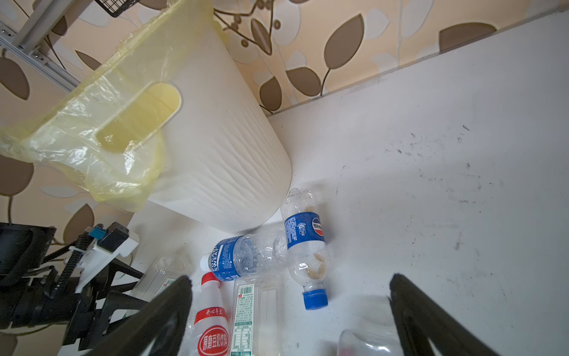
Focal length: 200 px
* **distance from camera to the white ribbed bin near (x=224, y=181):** 28.6 cm.
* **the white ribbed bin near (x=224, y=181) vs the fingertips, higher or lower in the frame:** Higher.
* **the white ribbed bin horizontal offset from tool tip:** 9.6 cm left.
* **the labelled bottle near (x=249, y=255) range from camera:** 30.0 cm.
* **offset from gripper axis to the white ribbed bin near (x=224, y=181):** 9.6 cm left and 4.8 cm down.
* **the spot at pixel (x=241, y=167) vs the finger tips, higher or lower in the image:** Higher.
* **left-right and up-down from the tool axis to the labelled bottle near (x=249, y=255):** 6.1 cm left and 14.7 cm down.
